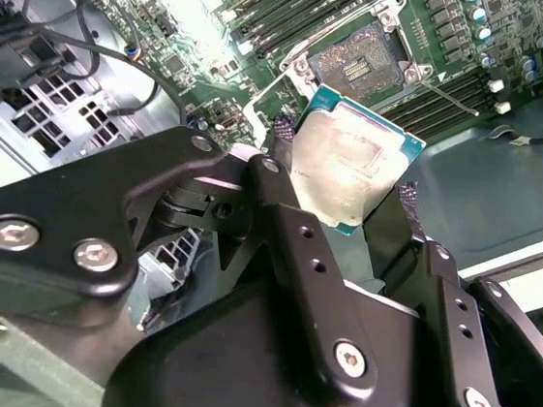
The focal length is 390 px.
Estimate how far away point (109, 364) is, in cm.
5.8
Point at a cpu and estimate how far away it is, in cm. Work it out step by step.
Pixel: (353, 158)
Endpoints: (295, 136), (388, 190)
Size in pixels = sqrt((388 - 295)^2 + (190 - 136)^2) = 108 px
Actual size: about 4.1 cm
Distance from the camera = focal length * actual size / size in pixels = 390 * 4.1 / 108 = 14.8 cm
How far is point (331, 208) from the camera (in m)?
0.154
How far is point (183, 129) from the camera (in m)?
0.105
